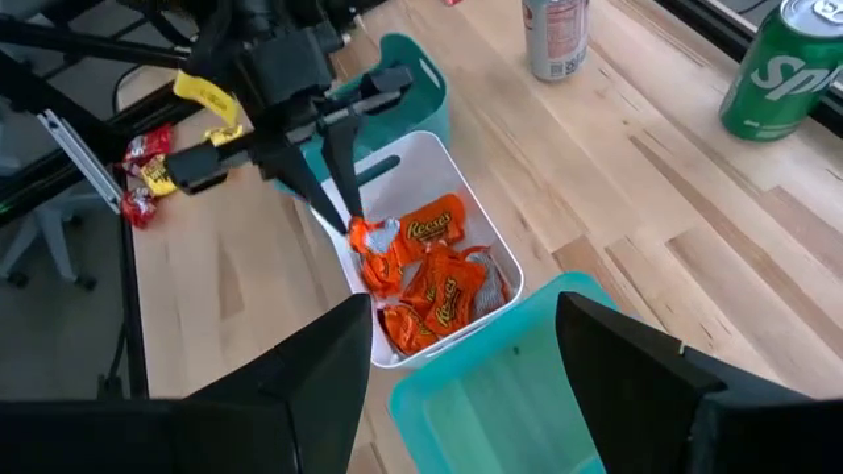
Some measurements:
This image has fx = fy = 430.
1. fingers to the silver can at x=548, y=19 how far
About 398 millimeters.
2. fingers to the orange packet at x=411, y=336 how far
About 292 millimeters.
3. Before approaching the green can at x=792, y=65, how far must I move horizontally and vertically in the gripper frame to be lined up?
Right: 259 millimeters, up: 65 millimeters.
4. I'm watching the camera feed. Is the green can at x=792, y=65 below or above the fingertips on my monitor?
Above.
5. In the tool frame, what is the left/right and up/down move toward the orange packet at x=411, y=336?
Left: 28 millimeters, down: 166 millimeters.
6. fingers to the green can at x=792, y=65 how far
About 363 millimeters.
